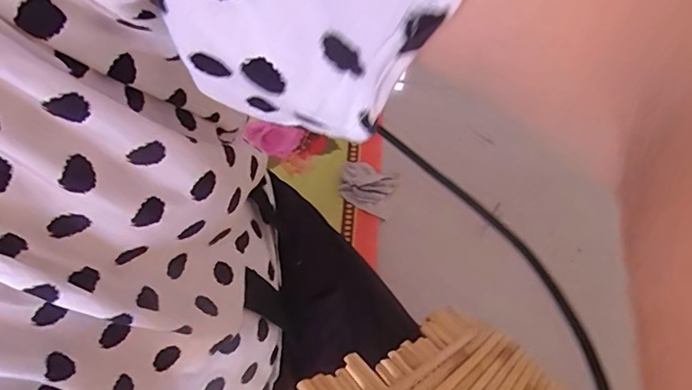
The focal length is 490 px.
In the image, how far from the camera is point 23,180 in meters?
0.18

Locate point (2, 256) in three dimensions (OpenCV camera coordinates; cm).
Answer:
(-12.5, 2.2, 17.7)

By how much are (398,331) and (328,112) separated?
14.13 inches

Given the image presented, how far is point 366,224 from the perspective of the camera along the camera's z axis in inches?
32.84

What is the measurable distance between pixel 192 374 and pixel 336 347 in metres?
0.16

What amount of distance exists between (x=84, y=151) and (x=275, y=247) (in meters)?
0.23

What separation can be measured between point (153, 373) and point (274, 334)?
0.11 metres

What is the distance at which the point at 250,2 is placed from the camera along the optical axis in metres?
0.12

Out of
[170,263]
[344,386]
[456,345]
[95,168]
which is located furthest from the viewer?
[456,345]

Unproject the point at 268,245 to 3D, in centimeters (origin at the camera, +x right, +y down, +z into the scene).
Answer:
(-6.5, 4.2, 40.7)

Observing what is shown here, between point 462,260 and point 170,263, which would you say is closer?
point 170,263

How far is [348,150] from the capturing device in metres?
0.88

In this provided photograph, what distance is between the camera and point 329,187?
2.863ft

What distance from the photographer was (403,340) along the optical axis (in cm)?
47.1

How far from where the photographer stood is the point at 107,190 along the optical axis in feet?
0.66

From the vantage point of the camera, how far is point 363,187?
831 millimetres

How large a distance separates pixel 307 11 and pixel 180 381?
0.825ft

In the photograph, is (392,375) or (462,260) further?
(462,260)

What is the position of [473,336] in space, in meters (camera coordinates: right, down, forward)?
(0.144, 0.161, 0.552)

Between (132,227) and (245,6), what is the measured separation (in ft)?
0.44

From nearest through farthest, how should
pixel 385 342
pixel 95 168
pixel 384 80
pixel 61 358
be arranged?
pixel 384 80
pixel 95 168
pixel 61 358
pixel 385 342

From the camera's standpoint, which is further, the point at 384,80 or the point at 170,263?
the point at 170,263

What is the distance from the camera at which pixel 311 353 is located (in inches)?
16.50
